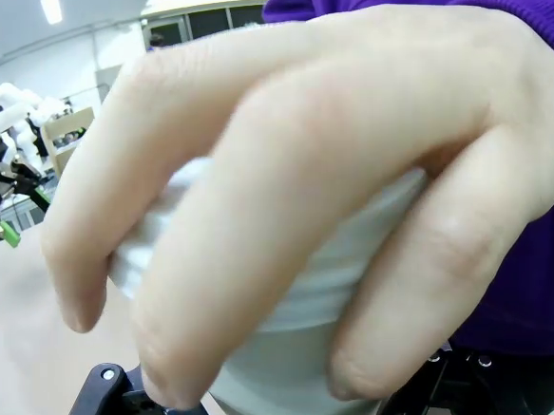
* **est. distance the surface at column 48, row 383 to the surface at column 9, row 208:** 191 cm
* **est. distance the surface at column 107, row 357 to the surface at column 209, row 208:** 31 cm
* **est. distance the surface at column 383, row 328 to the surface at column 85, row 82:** 629 cm
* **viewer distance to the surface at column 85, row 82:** 498 cm
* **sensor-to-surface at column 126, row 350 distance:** 29 cm
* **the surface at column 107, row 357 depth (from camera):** 28 cm
